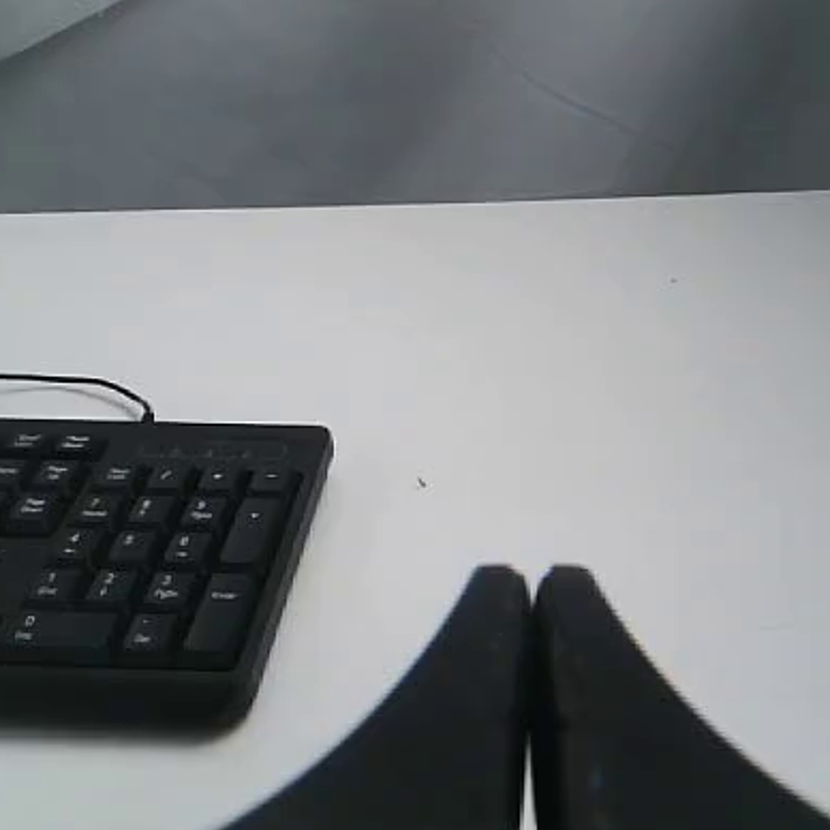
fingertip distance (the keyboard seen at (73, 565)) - 0.281 m
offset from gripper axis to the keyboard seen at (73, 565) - left 0.148 m / down 0.103 m
